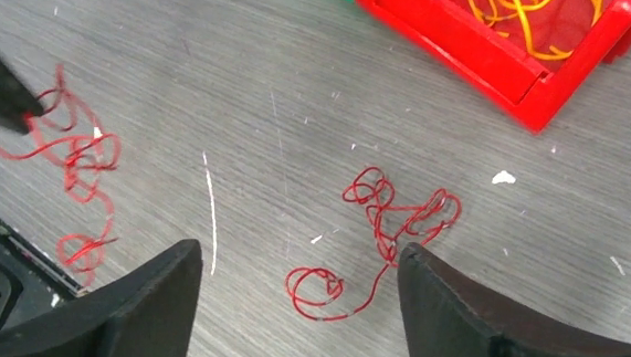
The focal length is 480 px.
### Which is at less depth: the point at (590, 134) or the point at (98, 273)?
1. the point at (590, 134) 2. the point at (98, 273)
1. the point at (590, 134)

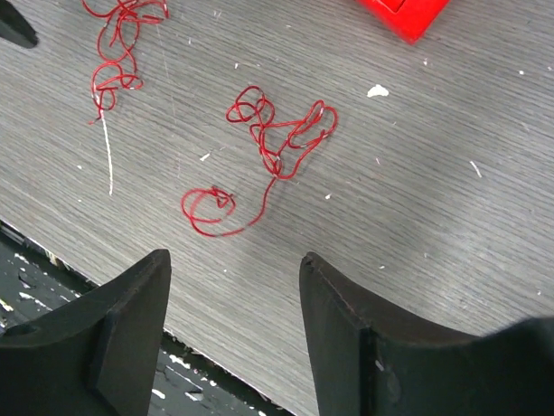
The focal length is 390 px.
### Which is at less depth: the point at (87, 89) or the point at (476, 377)?
1. the point at (476, 377) 2. the point at (87, 89)
1. the point at (476, 377)

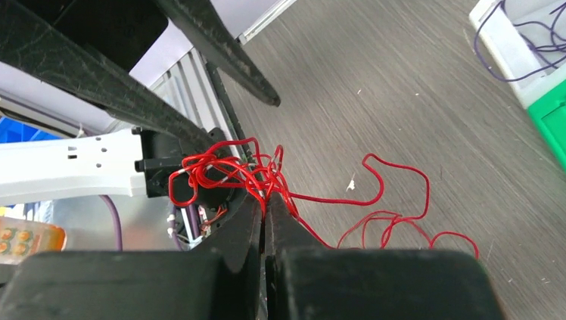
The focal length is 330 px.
### Which is at less depth: the point at (291, 90) or the point at (430, 32)?
1. the point at (291, 90) 2. the point at (430, 32)
2. the point at (430, 32)

